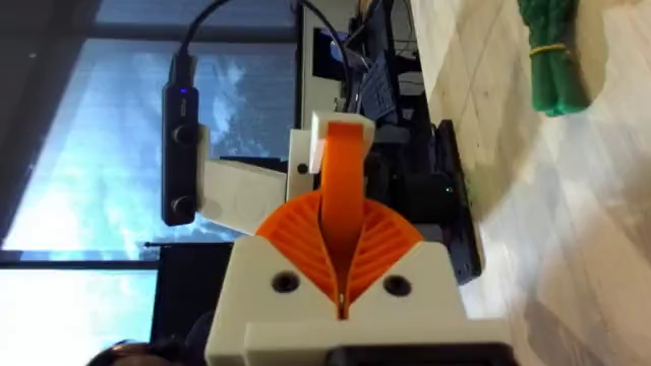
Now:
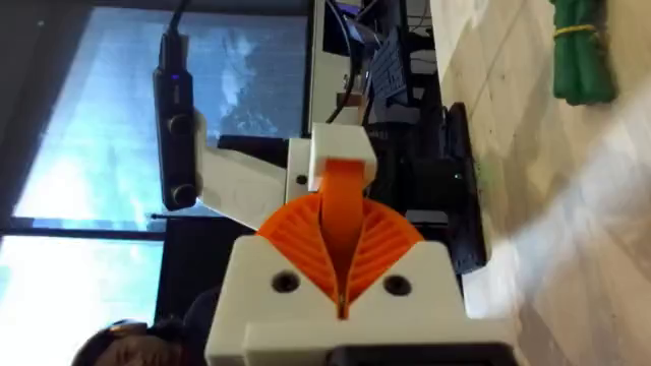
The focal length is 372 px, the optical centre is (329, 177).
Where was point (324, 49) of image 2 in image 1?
[314, 73]
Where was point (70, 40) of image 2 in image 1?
[62, 71]
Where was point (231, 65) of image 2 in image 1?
[222, 92]
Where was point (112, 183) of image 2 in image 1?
[103, 212]
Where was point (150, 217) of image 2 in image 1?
[142, 245]
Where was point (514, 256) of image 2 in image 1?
[507, 264]
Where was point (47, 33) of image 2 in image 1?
[38, 65]
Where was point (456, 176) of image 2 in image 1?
[447, 189]
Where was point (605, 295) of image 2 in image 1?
[594, 295]
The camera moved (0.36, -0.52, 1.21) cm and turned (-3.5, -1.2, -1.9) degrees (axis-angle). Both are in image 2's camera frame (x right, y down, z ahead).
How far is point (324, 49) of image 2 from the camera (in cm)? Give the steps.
In image 1: (314, 73)
Lens distortion: small
Without the rotation = (314, 73) rotated by (3.5, 1.2, 1.9) degrees = (325, 48)
Parallax in x = 325 - 324 = 1 px, too small to triangulate
Depth ≈ 182.6 cm
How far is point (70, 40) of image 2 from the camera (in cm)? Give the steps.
In image 1: (62, 71)
Lens distortion: small
Without the rotation = (62, 71) rotated by (3.5, 1.2, 1.9) degrees = (72, 39)
Parallax in x = 72 - 70 = 2 px, too small to triangulate
Depth ≈ 233.0 cm
